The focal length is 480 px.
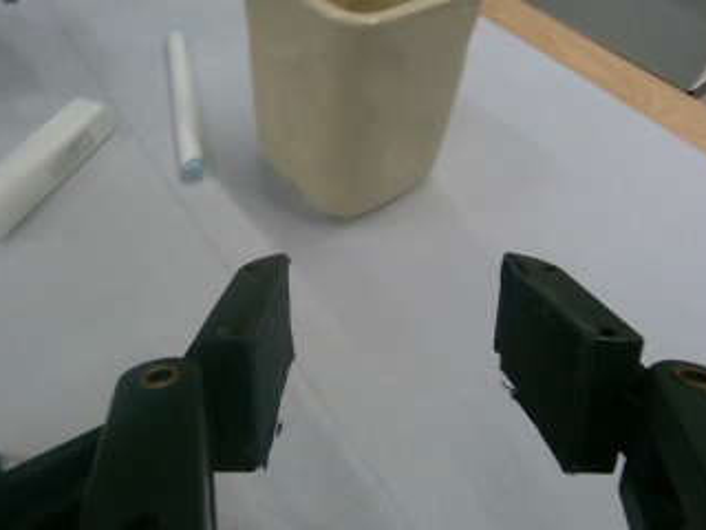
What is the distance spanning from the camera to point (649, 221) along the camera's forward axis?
0.268 meters

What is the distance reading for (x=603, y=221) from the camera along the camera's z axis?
10.45 inches

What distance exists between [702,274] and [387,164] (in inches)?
6.92

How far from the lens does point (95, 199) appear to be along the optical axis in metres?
0.245

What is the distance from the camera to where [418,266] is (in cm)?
23.6

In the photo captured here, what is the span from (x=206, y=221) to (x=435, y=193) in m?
0.124

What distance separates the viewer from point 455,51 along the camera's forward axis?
0.198 meters

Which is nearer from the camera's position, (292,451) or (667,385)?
(667,385)

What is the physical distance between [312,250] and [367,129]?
0.222ft

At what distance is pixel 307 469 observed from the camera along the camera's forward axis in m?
0.176

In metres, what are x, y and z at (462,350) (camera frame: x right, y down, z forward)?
(0.048, 0.037, 0.211)

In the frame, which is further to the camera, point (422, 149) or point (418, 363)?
point (422, 149)

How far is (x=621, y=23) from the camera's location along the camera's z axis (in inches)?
59.20

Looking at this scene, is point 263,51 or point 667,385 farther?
point 263,51

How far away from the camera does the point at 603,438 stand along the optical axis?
75 mm

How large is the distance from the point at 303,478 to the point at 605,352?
134mm

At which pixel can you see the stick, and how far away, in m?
[184, 100], 0.285 m

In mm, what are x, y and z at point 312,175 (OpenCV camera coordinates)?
(-19, -42, 228)

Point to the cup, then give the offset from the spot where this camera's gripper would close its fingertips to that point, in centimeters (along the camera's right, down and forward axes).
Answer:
(360, 93), offset (-0.6, -7.2, 7.1)
